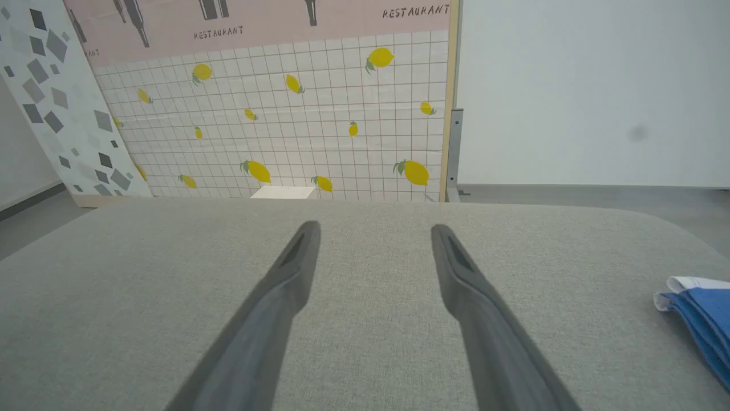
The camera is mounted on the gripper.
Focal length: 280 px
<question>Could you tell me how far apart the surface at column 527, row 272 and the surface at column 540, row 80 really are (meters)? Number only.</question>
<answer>0.856</answer>
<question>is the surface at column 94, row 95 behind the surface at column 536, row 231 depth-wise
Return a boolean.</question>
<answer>True</answer>
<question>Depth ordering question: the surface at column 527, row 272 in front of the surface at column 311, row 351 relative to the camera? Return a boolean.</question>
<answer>False</answer>
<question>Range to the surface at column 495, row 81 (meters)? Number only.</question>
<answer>0.928</answer>
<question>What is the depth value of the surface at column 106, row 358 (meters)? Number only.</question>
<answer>0.250</answer>
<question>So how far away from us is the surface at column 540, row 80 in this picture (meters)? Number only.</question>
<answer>0.903</answer>
